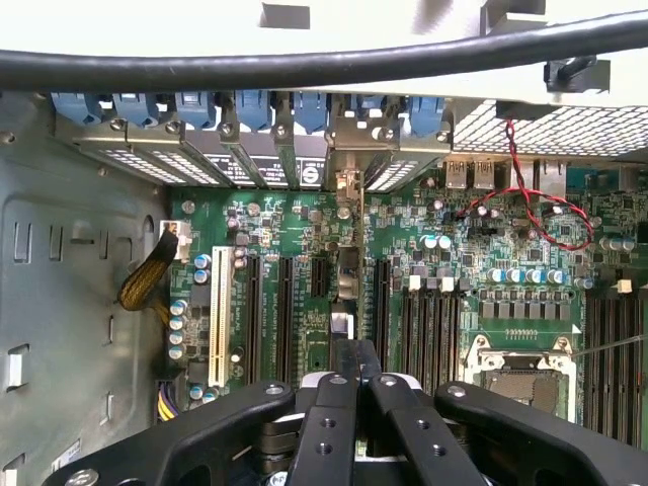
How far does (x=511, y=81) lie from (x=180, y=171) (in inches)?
6.17

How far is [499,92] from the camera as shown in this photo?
109 millimetres

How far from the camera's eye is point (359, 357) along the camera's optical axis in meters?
0.14

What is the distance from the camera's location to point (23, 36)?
102mm

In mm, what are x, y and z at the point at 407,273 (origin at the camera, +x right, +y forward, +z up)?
(55, 260, -17)

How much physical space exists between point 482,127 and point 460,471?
15.6 cm

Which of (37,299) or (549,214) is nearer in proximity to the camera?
(37,299)

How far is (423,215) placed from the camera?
10.30 inches

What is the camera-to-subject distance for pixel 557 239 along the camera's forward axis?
0.26 metres

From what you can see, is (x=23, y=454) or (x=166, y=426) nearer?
(x=166, y=426)

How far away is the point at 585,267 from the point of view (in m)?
0.27

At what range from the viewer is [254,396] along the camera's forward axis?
0.336 feet

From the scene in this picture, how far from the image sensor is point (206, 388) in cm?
25.1

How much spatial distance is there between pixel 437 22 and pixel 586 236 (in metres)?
0.18

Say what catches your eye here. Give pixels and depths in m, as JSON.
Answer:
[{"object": "gpu", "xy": [346, 278], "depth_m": 0.199}]

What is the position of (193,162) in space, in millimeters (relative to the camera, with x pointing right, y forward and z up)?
(-60, 183, 39)

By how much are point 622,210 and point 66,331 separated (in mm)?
331

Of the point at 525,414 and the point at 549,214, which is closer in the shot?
the point at 525,414
